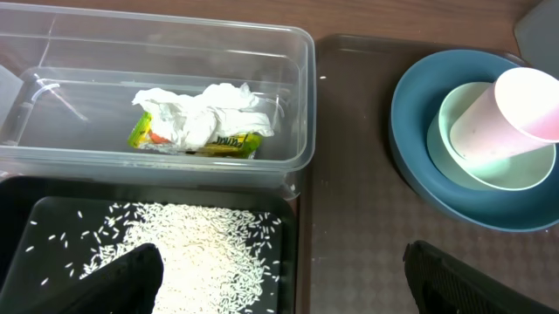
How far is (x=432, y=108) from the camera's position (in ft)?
1.097

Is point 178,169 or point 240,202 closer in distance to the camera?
point 178,169

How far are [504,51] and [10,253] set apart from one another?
2.000ft

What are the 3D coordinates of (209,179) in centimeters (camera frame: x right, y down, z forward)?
(-6.5, 2.0, 25.3)

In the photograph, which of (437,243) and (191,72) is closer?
(437,243)

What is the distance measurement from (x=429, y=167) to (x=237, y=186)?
0.695ft

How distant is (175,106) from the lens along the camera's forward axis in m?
0.278

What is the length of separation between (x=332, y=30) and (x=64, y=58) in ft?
1.052

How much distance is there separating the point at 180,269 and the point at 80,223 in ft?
0.356

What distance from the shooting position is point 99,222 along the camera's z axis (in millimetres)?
274

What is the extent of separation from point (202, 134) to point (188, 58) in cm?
9.2

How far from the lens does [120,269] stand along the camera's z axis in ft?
0.241

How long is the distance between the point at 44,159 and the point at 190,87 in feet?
0.537

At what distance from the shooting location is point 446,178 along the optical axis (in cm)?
31.0

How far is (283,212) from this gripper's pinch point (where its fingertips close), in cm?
19.2

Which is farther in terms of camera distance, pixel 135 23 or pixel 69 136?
pixel 69 136

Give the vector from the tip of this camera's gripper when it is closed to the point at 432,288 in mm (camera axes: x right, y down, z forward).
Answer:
(44, 4, -15)

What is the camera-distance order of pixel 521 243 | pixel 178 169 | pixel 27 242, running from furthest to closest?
pixel 521 243, pixel 27 242, pixel 178 169

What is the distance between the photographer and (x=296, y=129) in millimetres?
234

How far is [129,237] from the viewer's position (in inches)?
10.66

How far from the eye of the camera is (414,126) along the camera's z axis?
0.324 metres

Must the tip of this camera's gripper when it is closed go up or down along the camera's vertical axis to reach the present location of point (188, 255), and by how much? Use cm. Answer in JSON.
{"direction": "down", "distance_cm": 5.9}

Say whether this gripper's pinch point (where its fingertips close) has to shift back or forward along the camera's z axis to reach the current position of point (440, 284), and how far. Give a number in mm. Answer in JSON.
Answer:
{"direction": "back", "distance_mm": 19}

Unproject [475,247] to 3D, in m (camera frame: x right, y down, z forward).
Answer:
(0.201, 0.093, 0.291)

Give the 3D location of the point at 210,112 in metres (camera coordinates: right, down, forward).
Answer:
(-0.068, -0.043, 0.272)

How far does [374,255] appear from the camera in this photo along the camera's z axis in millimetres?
280

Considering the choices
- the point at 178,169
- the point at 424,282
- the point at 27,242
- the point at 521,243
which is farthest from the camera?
the point at 521,243
